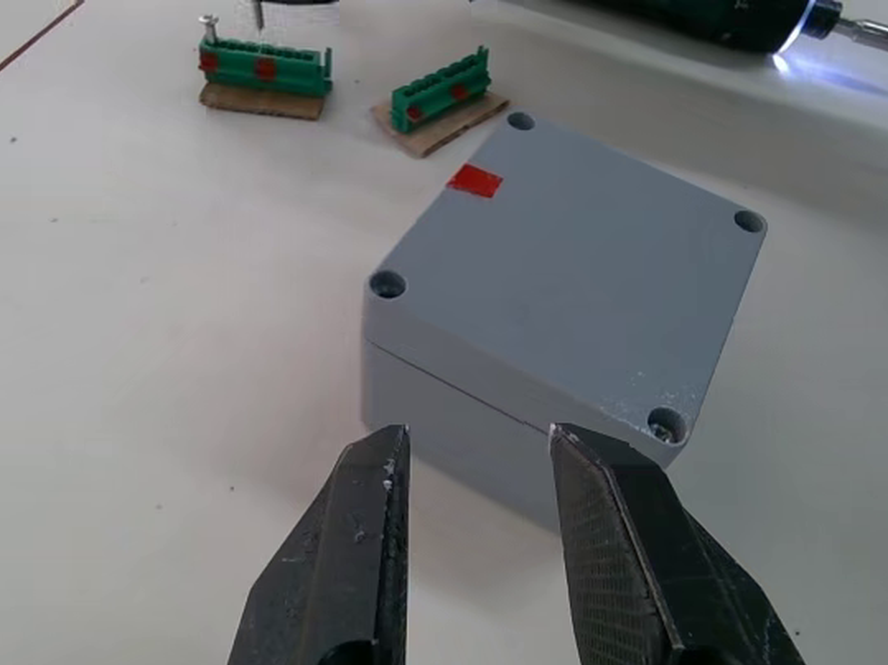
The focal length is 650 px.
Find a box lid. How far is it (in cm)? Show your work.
Pixel: (580, 272)
Edge pixels: (418, 219), (719, 352)
Apparent size = sqrt((719 - 418)^2 + (352 - 219)^2) = 329 px
Physical size: about 7.0 cm
Depth = focal length * physical size / apparent size = 650 * 7.0 / 329 = 13.8 cm
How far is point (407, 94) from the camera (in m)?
0.229
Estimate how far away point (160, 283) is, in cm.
19.0
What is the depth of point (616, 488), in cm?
7.5
